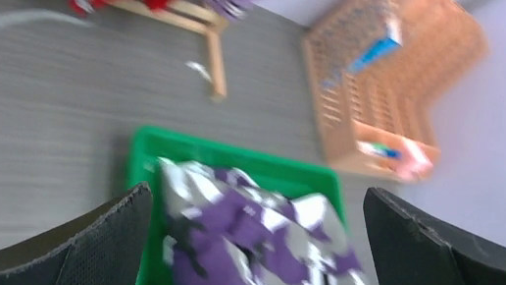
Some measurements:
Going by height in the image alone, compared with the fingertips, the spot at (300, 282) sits lower.
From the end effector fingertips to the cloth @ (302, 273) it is 392 millimeters.
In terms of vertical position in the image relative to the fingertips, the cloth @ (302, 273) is further down.
